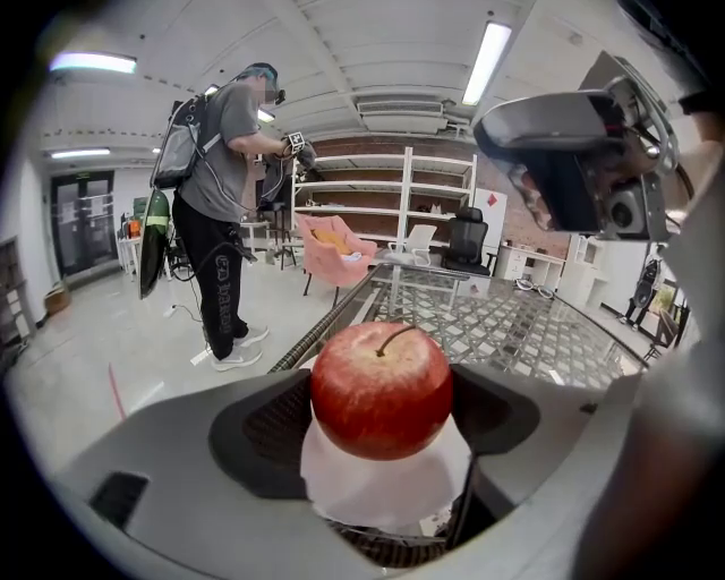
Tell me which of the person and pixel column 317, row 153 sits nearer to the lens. The person is the nearer one.
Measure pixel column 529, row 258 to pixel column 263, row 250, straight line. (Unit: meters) They're about 5.06 m apart.
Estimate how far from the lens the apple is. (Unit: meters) It's 0.08 m away.
